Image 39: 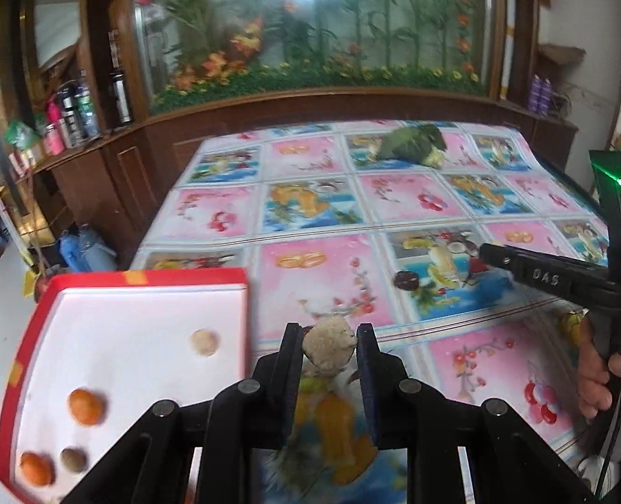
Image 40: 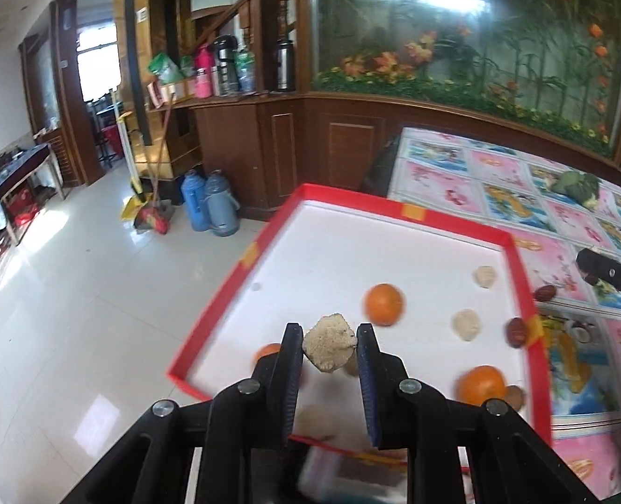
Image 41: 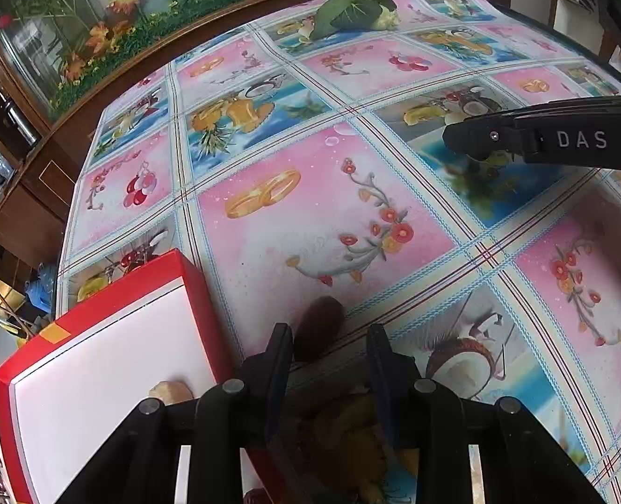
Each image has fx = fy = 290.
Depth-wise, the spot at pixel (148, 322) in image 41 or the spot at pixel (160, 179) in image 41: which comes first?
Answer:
the spot at pixel (148, 322) in image 41
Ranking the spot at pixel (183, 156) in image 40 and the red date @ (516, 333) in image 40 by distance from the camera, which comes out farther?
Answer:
the spot at pixel (183, 156) in image 40
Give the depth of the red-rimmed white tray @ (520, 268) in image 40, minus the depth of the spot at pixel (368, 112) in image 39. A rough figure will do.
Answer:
-0.95m
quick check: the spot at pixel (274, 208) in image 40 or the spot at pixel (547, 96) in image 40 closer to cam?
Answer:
the spot at pixel (547, 96) in image 40
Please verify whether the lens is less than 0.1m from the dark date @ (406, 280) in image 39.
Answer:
no
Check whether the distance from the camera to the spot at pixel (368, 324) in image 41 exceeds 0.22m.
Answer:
no
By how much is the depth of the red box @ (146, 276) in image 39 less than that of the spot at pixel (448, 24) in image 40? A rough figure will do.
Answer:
0.64m
